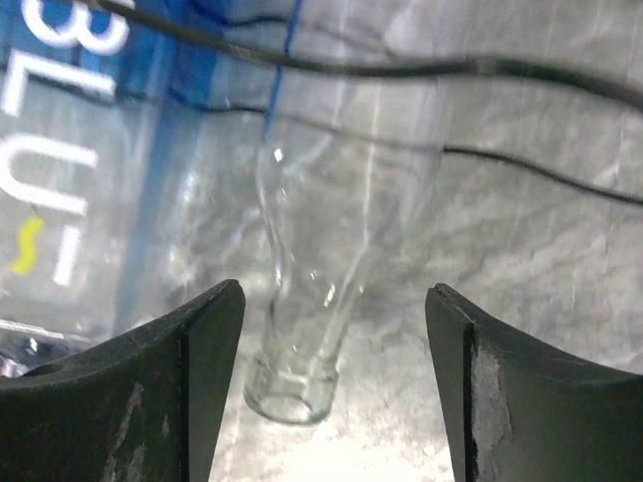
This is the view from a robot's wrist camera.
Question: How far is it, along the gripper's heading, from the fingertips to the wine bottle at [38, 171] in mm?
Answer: around 19 mm

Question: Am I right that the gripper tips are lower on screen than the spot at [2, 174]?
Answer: yes

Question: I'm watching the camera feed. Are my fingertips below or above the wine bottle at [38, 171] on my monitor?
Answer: below

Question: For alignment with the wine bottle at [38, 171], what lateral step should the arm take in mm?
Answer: left: 90 mm

